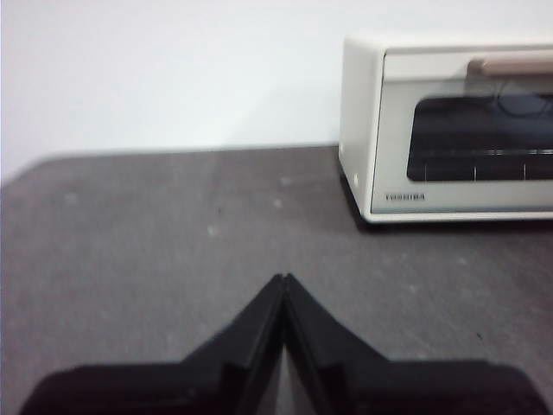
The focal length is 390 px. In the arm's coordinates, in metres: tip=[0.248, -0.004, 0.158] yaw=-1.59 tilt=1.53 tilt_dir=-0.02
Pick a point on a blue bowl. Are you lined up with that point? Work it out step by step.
Blue bowl: at (526, 105)
Where the gripper would land, going straight down: below the picture
Error right in the picture ≈ 0.225 m
Error up in the picture ≈ 0.269 m
Picture right, in the arm's axes = (cos(yaw), sin(yaw)) = (cos(-1.59), sin(-1.59)) = (-0.019, -1.000)
Picture up, in the arm's axes = (-sin(yaw), cos(yaw)) = (1.000, -0.019)
Move = error right * picture right + error up * picture up = 0.225 * (-0.019, -1.000) + 0.269 * (1.000, -0.019) = (0.265, -0.230) m
New position = tip + move = (0.248, -0.004) + (0.265, -0.230) = (0.513, -0.234) m
Length of the move = sqrt(0.265^2 + (-0.230)^2) = 0.351 m
Lined up (within 0.02 m)? 0.351 >= 0.02, so no
